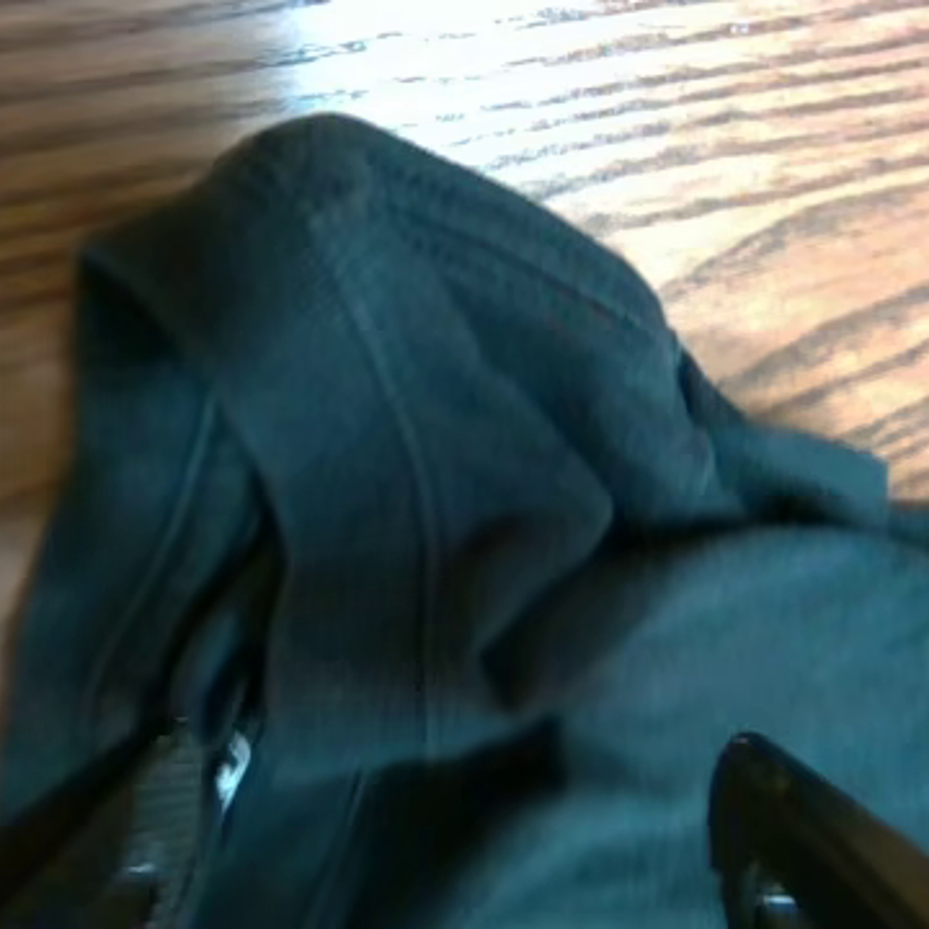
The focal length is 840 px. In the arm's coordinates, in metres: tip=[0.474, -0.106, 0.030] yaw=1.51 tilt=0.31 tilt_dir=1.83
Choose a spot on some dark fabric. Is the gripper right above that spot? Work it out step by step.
Dark fabric: pixel (445, 553)
Going straight down, the gripper lands at: (405, 649)
Offset right in the picture: about 0.006 m
Offset up in the picture: about 0.013 m
Picture right, in the arm's axes = (cos(yaw), sin(yaw)) = (cos(1.51), sin(1.51)) = (0.061, 0.998)
Picture up, in the arm's axes = (-sin(yaw), cos(yaw)) = (-0.998, 0.061)
Move = offset right * picture right + offset up * picture up = 0.006 * (0.061, 0.998) + 0.013 * (-0.998, 0.061) = (-0.013, 0.007) m
Target = tip + move = (0.474, -0.106) + (-0.013, 0.007) = (0.461, -0.099) m
Length of the move = sqrt((-0.013)^2 + 0.007^2) = 0.015 m
Lined up (within 0.02 m)? 0.015 < 0.02, so yes
